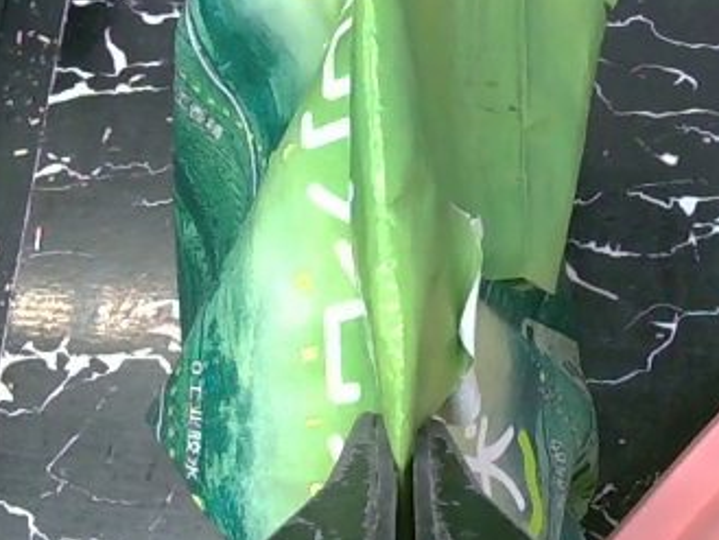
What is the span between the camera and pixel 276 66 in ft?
0.663

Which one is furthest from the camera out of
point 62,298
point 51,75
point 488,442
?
point 51,75

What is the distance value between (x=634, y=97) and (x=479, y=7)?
20.1cm

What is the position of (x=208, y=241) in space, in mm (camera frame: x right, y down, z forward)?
(-42, -8, 244)

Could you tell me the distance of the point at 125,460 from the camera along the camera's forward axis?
0.317 meters

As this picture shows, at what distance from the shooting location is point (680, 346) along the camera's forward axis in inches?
12.53

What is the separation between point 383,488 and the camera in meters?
0.107

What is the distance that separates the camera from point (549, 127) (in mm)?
185

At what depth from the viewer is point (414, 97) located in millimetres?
141

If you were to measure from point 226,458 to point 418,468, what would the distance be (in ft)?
0.242

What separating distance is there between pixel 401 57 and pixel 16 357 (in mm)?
247

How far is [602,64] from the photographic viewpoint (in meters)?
0.361

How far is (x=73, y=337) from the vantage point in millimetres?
335

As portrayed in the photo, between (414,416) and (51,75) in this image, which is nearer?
(414,416)

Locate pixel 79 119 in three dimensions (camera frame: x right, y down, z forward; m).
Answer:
(-0.115, -0.062, 0.367)

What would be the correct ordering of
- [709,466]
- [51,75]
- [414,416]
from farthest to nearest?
[51,75] > [709,466] > [414,416]

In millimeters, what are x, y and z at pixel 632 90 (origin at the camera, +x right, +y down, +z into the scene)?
(114, -75, 357)

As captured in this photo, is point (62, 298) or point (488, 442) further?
point (62, 298)

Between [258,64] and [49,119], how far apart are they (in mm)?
194

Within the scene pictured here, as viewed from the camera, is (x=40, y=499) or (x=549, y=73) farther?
(x=40, y=499)

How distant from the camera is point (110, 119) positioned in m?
0.366

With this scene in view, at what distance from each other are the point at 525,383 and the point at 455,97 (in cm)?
5.9

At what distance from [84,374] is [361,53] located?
0.755ft
